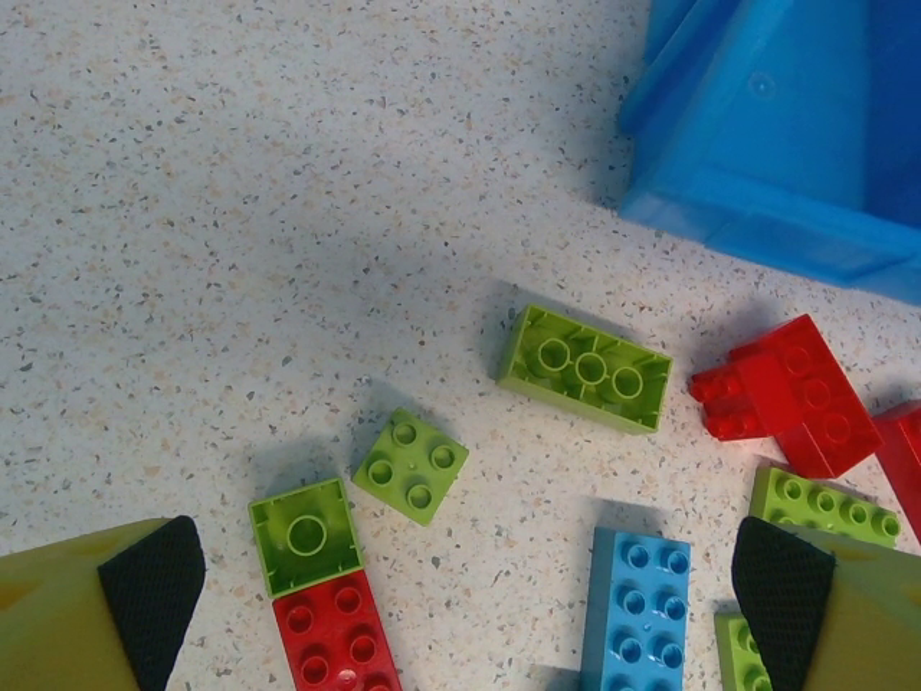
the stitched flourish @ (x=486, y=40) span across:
No stitched flourish in this image.
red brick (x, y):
(x=783, y=396)
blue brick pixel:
(x=633, y=605)
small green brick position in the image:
(x=410, y=462)
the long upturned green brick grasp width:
35 millimeters.
